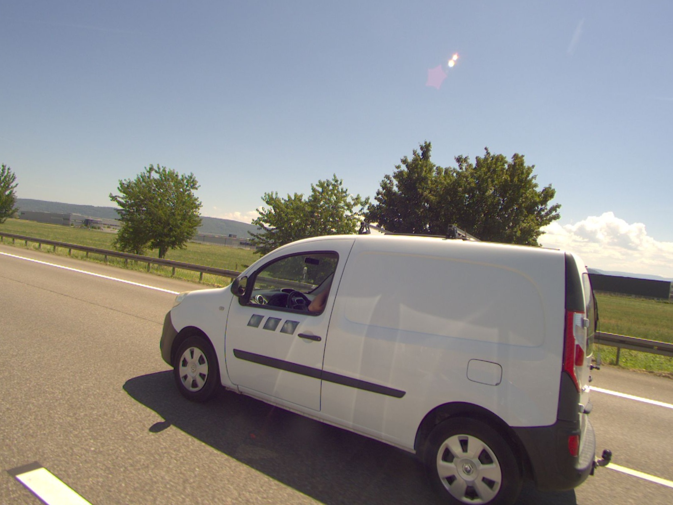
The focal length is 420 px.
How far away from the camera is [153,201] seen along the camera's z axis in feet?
94.8

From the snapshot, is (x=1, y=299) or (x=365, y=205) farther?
(x=365, y=205)

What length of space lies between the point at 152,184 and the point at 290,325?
1137 inches

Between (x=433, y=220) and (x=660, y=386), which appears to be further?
(x=433, y=220)

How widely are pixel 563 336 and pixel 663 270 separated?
667 millimetres

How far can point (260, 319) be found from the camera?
3.70 metres

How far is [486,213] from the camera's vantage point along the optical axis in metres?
17.1

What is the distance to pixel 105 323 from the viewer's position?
24.2 ft

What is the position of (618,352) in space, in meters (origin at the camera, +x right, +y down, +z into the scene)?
(1.63, 0.56, 2.37)

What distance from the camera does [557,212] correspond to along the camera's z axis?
16.6 metres

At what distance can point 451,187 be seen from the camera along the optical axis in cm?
1735

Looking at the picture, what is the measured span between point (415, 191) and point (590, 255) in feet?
55.5

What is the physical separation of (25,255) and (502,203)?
76.7ft

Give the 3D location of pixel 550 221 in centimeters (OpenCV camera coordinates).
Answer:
(873, -122, 1690)

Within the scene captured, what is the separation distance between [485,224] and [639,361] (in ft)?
49.6

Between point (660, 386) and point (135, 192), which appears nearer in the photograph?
point (660, 386)

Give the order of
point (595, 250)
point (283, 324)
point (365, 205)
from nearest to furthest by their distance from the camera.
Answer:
point (595, 250), point (283, 324), point (365, 205)

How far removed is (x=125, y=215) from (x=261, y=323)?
28407 millimetres

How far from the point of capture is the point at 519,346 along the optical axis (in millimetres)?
2595

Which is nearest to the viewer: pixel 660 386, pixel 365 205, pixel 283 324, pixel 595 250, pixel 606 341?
pixel 606 341

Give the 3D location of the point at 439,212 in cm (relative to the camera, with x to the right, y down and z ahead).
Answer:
(442, -164, 1779)

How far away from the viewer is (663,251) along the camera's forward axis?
2.33 meters

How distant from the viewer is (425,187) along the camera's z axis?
1904 cm
